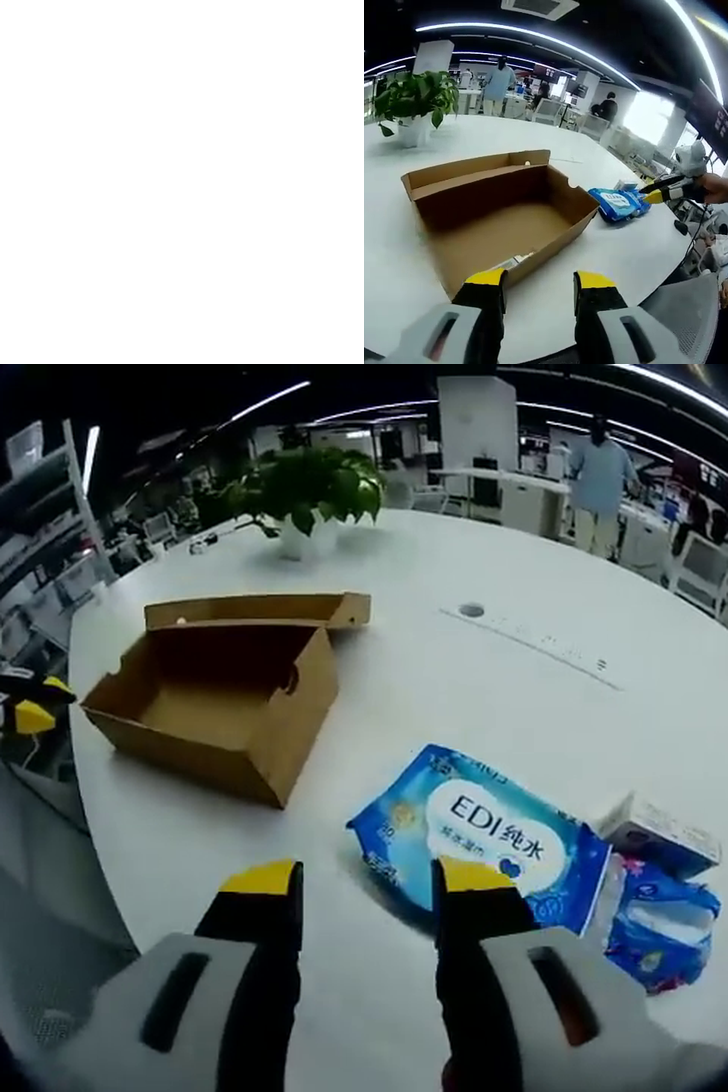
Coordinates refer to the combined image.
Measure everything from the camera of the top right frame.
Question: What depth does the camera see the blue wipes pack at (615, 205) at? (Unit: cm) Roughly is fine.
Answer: around 40 centimetres

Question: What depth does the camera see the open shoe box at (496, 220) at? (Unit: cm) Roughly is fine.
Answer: around 30 centimetres

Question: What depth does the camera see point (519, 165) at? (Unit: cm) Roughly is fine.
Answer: around 44 centimetres

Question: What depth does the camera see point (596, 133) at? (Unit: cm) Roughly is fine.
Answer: around 269 centimetres

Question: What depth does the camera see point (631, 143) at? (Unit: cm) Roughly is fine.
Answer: around 387 centimetres

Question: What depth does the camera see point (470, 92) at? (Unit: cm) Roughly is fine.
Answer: around 251 centimetres

